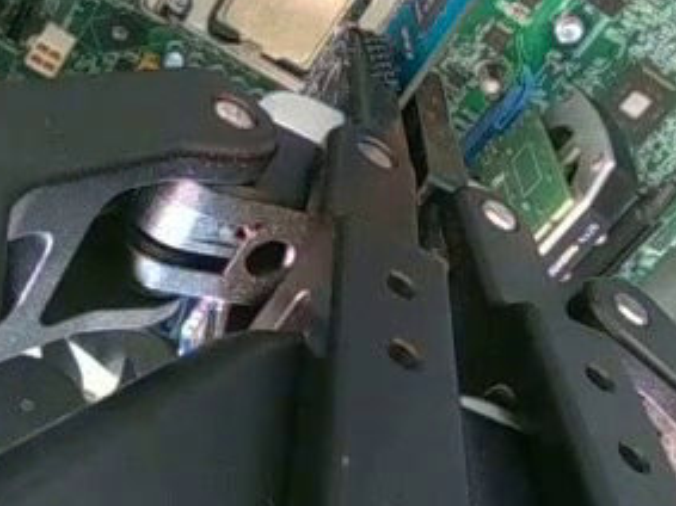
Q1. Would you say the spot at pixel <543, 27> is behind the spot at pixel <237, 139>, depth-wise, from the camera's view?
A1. Yes

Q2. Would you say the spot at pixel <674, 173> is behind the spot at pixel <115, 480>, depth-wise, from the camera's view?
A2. Yes

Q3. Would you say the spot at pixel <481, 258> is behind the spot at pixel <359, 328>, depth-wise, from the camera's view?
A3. Yes

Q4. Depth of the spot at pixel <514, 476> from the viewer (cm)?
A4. 9.2 centimeters

